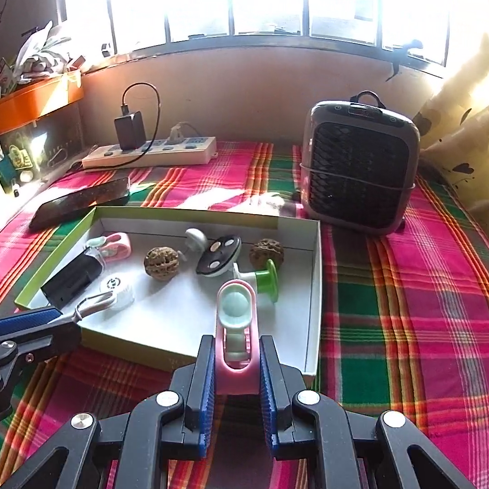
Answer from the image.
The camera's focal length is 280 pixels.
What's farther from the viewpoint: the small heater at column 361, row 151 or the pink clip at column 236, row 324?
The small heater.
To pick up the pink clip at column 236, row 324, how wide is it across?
1.8 cm.
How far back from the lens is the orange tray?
37.4 cm.
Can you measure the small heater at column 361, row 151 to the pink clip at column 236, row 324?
20.8 cm.
